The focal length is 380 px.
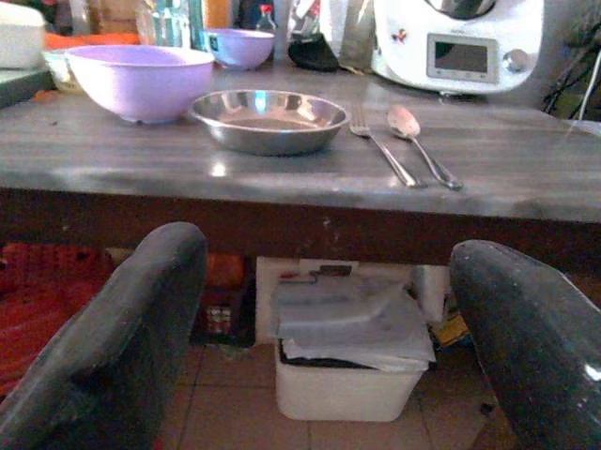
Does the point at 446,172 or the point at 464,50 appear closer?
the point at 446,172

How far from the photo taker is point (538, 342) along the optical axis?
6.6 cm

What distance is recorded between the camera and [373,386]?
80.0cm

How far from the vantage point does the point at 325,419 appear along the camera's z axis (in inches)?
34.60

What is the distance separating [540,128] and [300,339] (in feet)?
1.773

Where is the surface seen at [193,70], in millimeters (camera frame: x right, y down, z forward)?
(-108, -151, 377)

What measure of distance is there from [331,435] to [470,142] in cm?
72.2

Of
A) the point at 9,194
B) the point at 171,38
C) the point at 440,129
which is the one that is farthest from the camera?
the point at 171,38

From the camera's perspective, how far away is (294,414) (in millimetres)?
873

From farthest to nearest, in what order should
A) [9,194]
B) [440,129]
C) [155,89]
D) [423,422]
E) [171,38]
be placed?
[423,422] > [171,38] > [440,129] > [155,89] > [9,194]

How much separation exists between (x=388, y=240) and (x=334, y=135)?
11.1 cm

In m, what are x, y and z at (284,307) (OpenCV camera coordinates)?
(-0.041, 0.181, 0.819)

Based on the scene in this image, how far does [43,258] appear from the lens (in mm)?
595

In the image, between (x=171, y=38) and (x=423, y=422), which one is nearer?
(x=171, y=38)

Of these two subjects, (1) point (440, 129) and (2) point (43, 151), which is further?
(1) point (440, 129)

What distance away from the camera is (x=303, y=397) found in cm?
83.2

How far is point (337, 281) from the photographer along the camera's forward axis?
2.919 ft

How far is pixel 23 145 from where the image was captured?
1.035 ft

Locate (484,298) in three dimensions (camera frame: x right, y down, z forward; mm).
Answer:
(40, 17, 84)

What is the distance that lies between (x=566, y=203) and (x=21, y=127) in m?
0.479

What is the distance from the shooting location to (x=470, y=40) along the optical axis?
642 mm

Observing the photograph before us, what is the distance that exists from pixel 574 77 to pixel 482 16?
0.326 m

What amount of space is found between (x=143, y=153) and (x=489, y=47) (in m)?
0.601
